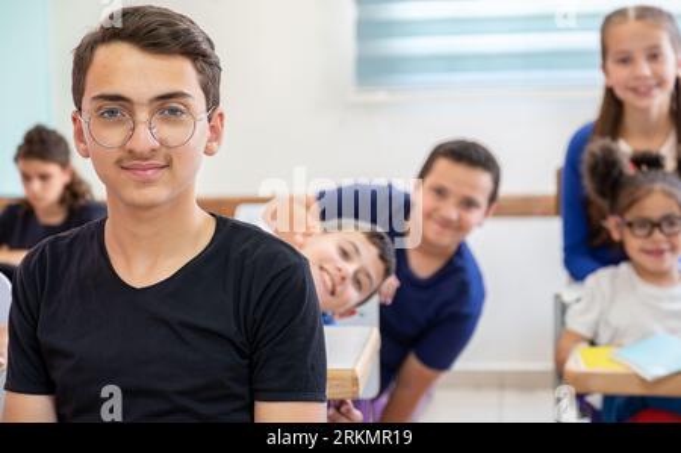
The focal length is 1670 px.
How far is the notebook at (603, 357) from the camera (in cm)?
266.7
